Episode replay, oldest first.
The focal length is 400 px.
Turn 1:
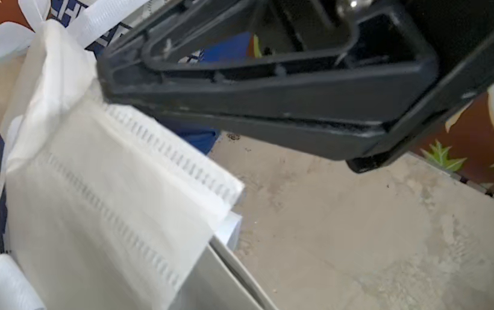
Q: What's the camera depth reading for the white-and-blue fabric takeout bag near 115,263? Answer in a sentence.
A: The range from the camera to the white-and-blue fabric takeout bag near 115,263 is 10.0 cm.
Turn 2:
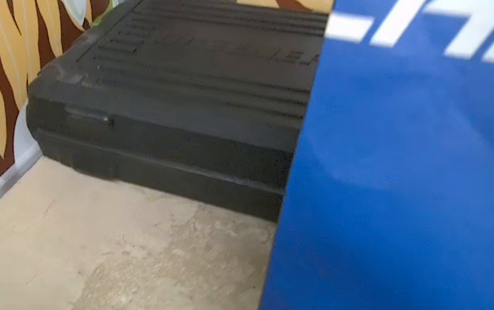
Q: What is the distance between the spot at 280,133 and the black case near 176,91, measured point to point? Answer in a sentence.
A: The estimated distance from the black case near 176,91 to the spot at 280,133 is 8.1 cm.
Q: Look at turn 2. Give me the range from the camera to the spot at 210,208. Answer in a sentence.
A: The camera depth at the spot at 210,208 is 32.3 cm.
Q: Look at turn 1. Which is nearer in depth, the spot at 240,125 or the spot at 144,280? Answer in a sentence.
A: Between the spot at 144,280 and the spot at 240,125, the nearer to the camera turns out to be the spot at 144,280.
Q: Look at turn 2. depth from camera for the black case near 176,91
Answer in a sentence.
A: Seen from the camera, the black case near 176,91 lies at a depth of 30.1 cm.
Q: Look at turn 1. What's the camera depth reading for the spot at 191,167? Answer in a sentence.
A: Measured from the camera, the spot at 191,167 is 10.1 cm away.
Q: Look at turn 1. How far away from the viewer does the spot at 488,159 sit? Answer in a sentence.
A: Relative to the camera, the spot at 488,159 sits at a depth of 64.9 cm.
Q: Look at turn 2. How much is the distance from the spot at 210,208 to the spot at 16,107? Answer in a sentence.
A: Measured point to point, the spot at 210,208 and the spot at 16,107 are 22.0 cm apart.
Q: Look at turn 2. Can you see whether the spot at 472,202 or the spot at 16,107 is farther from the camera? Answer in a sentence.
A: Between the spot at 472,202 and the spot at 16,107, the more distant from the lens is the spot at 16,107.
